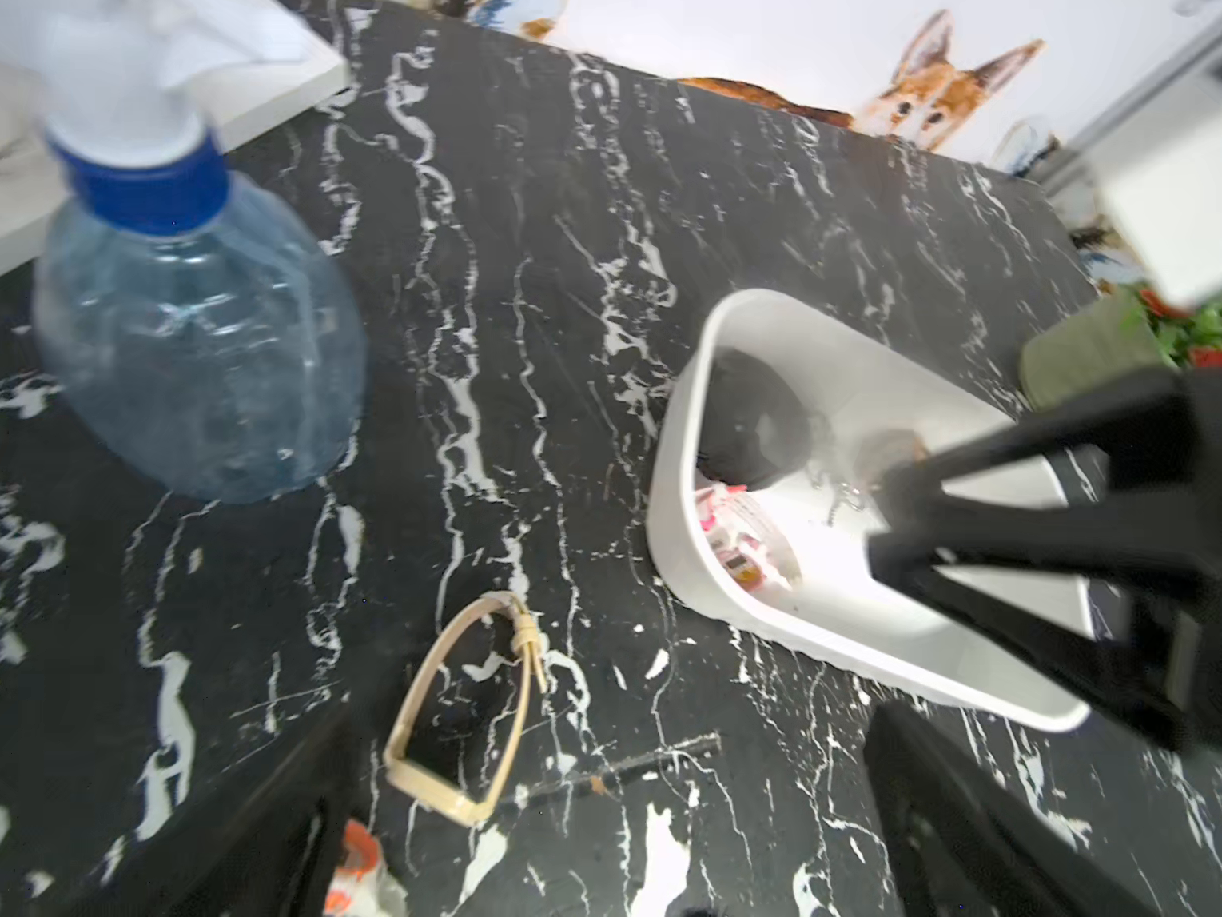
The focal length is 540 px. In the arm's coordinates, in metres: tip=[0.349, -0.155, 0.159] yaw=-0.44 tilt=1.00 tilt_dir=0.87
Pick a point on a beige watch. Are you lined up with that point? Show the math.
Beige watch: at (411, 779)
Spot straight below the gripper: (482, 725)
Gap right in the image: about -0.026 m
Gap up in the image: about -0.015 m
Image right, in the arm's axes = (cos(yaw), sin(yaw)) = (cos(-0.44), sin(-0.44)) = (0.905, -0.426)
Image up, in the arm's axes = (-sin(yaw), cos(yaw)) = (0.426, 0.905)
Move = gap right * image right + gap up * image up = -0.026 * (0.905, -0.426) + (-0.015) * (0.426, 0.905) = (-0.030, -0.002) m
Goal = tip + move = (0.349, -0.155) + (-0.030, -0.002) = (0.319, -0.157) m
Distance to move = sqrt((-0.030)^2 + (-0.002)^2) = 0.030 m
Lined up (within 0.02 m)? 0.030 >= 0.02, so no
